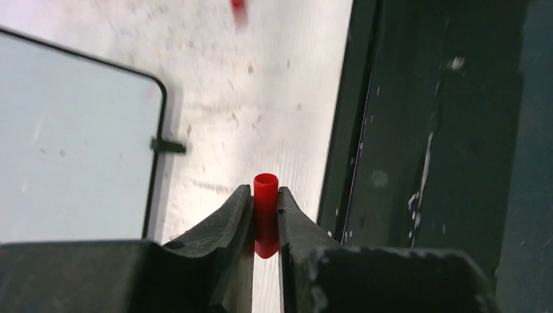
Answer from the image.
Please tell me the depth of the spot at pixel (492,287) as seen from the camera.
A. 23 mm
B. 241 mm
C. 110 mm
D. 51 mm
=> B
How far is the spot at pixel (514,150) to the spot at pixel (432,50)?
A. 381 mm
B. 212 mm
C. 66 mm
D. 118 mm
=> D
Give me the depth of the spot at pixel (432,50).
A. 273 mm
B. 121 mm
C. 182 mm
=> A
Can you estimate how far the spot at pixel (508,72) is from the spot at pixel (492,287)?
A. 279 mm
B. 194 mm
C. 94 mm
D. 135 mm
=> B
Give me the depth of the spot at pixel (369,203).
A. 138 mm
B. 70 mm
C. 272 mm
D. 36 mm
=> C
